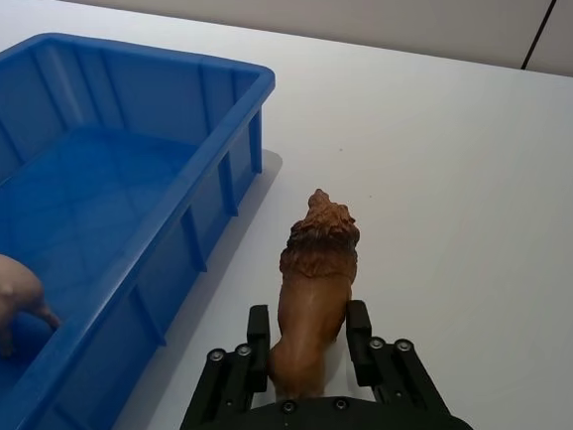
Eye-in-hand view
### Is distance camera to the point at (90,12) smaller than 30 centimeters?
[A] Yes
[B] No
[B] No

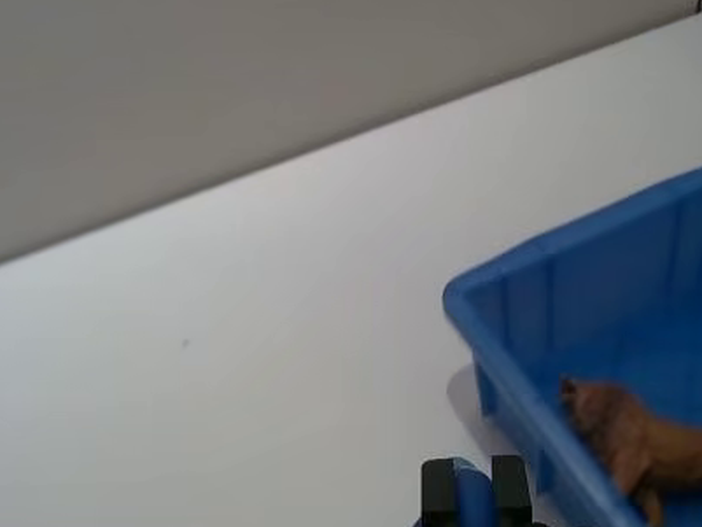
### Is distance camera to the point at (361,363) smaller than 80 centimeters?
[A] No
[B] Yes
[B] Yes

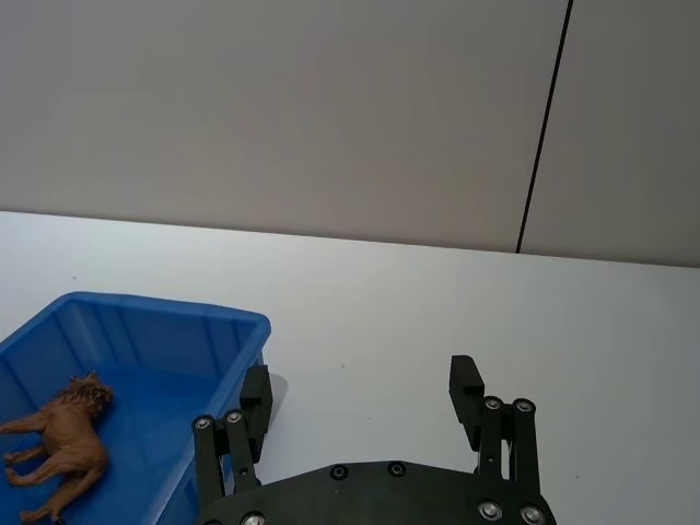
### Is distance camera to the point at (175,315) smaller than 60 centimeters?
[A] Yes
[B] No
[A] Yes

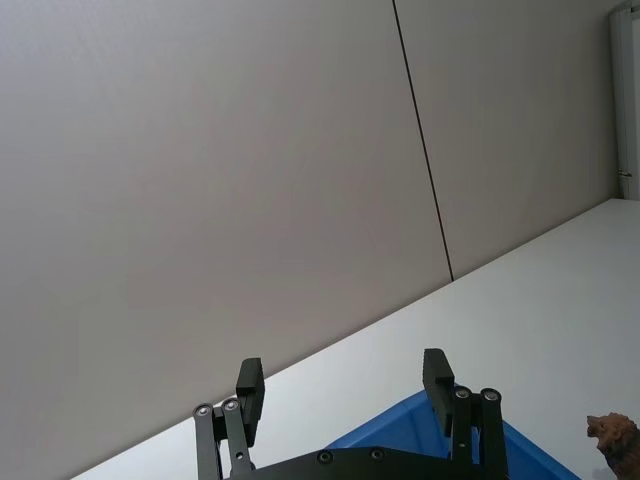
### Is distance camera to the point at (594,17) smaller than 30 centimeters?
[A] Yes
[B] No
[B] No

